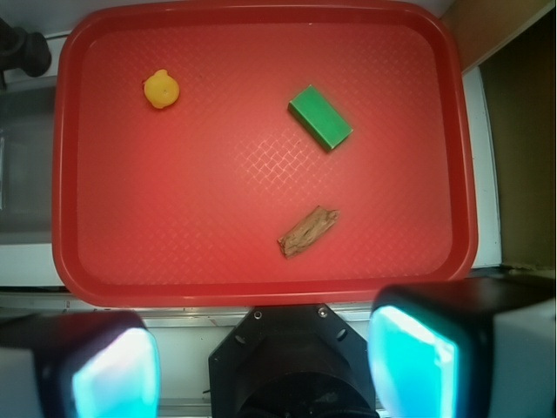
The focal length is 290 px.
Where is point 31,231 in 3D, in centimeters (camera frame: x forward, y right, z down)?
(27.3, -23.5, 1.8)

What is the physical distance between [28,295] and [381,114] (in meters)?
0.395

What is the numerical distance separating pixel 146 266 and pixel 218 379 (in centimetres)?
12.0

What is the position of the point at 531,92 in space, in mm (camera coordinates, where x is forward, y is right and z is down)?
(228, 239, -108)

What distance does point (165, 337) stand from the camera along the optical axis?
26.4 centimetres

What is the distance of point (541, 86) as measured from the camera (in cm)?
21.6

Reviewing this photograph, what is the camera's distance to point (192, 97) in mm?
280

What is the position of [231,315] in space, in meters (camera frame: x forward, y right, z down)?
(0.265, -0.031, 0.095)

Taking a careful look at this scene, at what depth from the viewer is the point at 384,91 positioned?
281 millimetres

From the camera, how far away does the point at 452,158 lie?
0.273 metres

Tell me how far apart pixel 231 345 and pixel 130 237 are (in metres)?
0.136

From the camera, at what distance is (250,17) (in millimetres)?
282

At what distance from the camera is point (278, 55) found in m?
0.284

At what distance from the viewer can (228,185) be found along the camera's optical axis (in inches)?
10.79

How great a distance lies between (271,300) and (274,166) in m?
0.123

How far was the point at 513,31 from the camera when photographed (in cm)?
20.1

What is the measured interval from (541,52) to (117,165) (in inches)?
15.52

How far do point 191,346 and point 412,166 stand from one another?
27.3 centimetres
